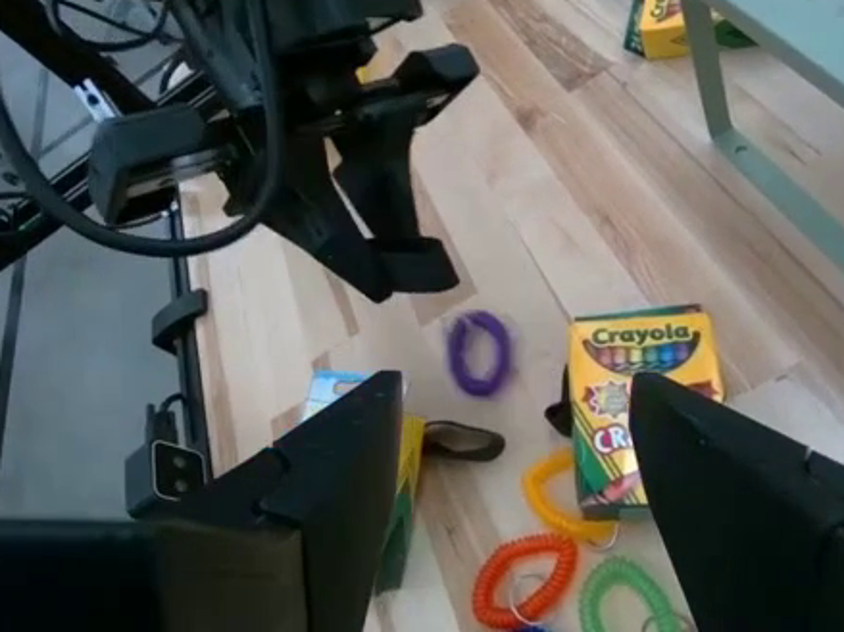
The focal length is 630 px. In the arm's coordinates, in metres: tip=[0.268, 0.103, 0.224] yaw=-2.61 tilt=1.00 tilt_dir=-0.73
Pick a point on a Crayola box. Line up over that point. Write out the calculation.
Crayola box: pixel (608, 387)
Going straight down, the gripper lands at: (704, 578)
Error right in the image ≈ -0.023 m
Error up in the image ≈ 0.085 m
Image right, in the arm's axes = (cos(yaw), sin(yaw)) = (cos(-2.61), sin(-2.61)) = (-0.862, -0.507)
Image up, in the arm's axes = (-sin(yaw), cos(yaw)) = (0.507, -0.862)
Move = error right × image right + error up × image up = -0.023 × (-0.862, -0.507) + 0.085 × (0.507, -0.862) = (0.063, -0.062) m
Goal = tip + move = (0.268, 0.103) + (0.063, -0.062) = (0.331, 0.041) m
Distance to move = √(0.063² + (-0.062)²) = 0.088 m
Lined up before the move (within 0.02 m)? 0.088 ≥ 0.02, so no
